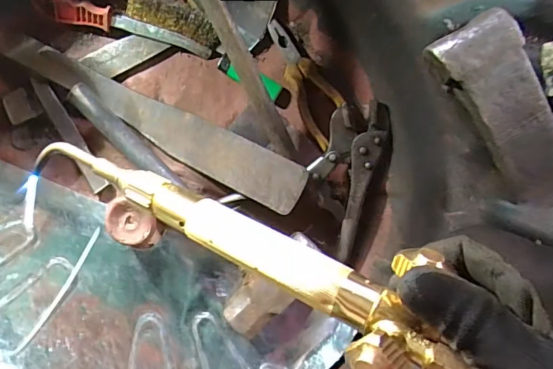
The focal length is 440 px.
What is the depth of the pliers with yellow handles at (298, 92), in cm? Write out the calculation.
Endpoints: (272, 20), (325, 151)
True size ≈ 16.1 cm
Size in the image = √((325 − 272)² + (151 − 20)²) = 141 px
Distance from the camera = focal length × true size ÷ size in the image = 440 × 16.1 ÷ 141 = 50.2 cm
